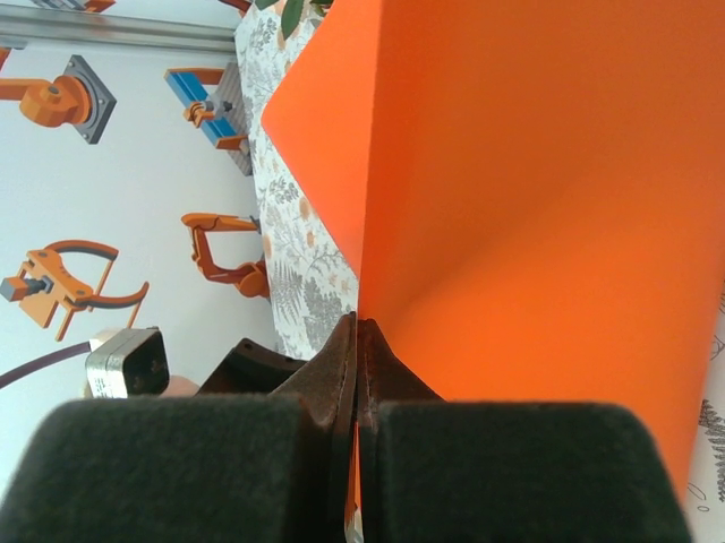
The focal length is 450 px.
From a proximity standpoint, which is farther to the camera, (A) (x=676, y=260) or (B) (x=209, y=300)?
(B) (x=209, y=300)

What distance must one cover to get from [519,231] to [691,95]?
9.1 centimetres

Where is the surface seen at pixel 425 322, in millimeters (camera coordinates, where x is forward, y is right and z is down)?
(173, 23, 21)

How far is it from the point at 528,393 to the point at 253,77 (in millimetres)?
595

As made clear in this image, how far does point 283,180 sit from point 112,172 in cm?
28.7

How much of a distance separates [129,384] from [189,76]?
0.621 m

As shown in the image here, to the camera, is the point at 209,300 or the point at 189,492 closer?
the point at 189,492

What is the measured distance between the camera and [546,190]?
0.197m

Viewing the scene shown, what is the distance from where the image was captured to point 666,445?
0.685ft

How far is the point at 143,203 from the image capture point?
27.38 inches

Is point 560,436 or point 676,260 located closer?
point 560,436

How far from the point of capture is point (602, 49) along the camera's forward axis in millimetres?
192

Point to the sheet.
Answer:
[544,170]

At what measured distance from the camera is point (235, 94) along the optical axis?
29.83 inches

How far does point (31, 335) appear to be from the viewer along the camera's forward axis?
630 millimetres

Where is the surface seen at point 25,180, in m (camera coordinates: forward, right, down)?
(0.619, -0.476, -0.126)

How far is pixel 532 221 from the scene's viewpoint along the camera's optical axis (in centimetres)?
19.6

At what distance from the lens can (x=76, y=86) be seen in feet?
2.110
